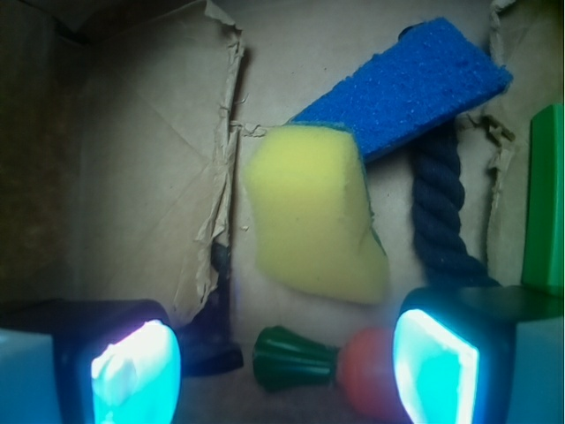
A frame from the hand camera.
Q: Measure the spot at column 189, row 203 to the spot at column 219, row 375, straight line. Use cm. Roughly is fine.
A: Approximately 8 cm.
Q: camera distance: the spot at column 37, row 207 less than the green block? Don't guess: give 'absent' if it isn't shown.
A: Nope
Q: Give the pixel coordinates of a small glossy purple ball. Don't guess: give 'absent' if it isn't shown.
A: absent
